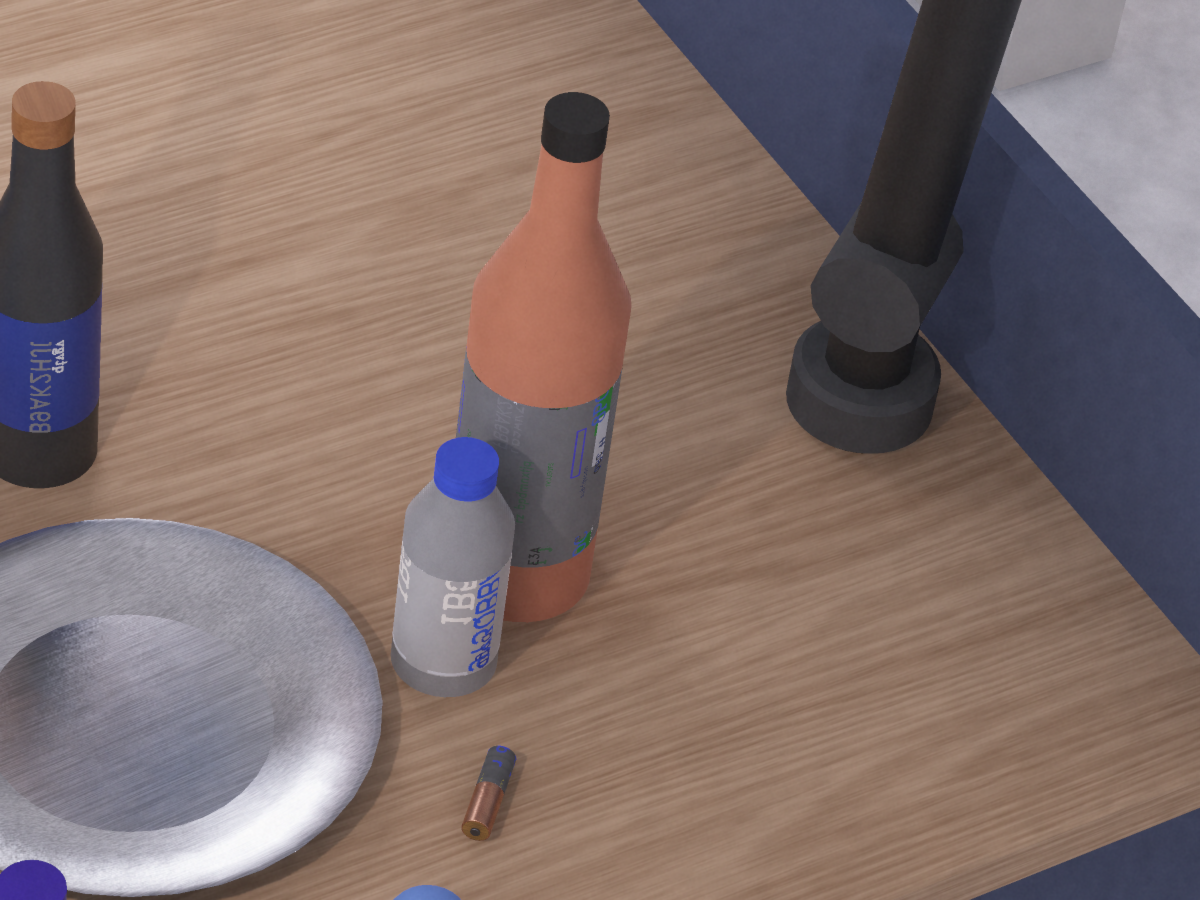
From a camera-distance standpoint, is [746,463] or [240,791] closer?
[240,791]

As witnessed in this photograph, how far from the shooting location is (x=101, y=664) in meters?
1.970

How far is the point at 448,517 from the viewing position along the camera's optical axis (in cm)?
191.1

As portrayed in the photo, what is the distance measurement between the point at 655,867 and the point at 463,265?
16.84 inches

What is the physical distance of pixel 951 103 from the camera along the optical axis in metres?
1.981

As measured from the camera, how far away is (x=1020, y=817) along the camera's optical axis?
1969 mm

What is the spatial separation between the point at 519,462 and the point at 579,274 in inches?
4.42

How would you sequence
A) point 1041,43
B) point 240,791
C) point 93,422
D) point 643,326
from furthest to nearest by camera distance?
point 1041,43
point 643,326
point 93,422
point 240,791

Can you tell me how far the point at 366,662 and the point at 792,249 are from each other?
41.6 cm

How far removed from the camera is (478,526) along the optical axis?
1913 mm

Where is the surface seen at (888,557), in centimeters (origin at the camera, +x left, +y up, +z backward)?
(-14.9, -5.5, -208.5)

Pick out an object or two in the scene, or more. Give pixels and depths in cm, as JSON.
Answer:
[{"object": "battery", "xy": [488, 793], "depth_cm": 192.4}, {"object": "bottle", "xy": [47, 299], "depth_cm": 196.5}]

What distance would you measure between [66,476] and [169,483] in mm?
53

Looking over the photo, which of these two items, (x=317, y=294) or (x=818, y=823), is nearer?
(x=818, y=823)

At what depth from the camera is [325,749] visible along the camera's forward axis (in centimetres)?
193.5

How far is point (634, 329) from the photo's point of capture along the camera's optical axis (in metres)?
2.188

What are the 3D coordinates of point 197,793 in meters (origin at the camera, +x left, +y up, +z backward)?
(0.191, -0.163, -1.918)

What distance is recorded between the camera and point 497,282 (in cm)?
189.9
